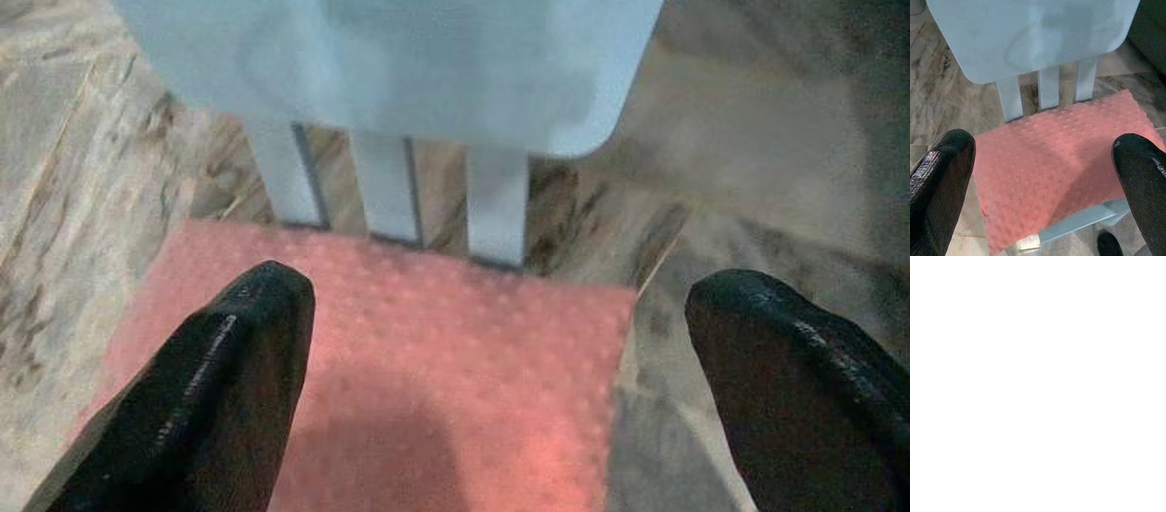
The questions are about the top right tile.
Estimate the true distance between the pillow at column 1064, row 159 and the spot at column 1110, row 200. (Unit: mm) Leave out the unit.
Answer:
131
Which is closer to where the photo was taken from, the pillow at column 1064, row 159 or the spot at column 949, row 224?
Answer:
spot at column 949, row 224
Depth of the spot at column 1076, row 198 from the viewer in mm? Leave out the unit.
Answer:
409
please estimate depth for the spot at column 1039, row 48
(Unit: mm) Leave out the unit.
Answer:
390
What's the distance to the spot at column 1035, row 169 from the camera position in mm? Leave out the unit.
Answer:
420
What's the distance to the spot at column 1110, row 200 from the camera position in mm? Leave out the unit.
Answer:
446
Find the depth of the spot at column 999, row 66. (Unit: mm) Leave out the unit.
Answer:
392
I'd like the distance from the camera to the spot at column 1069, row 122. (Unit: mm) Leave out the unit.
Answer:
464
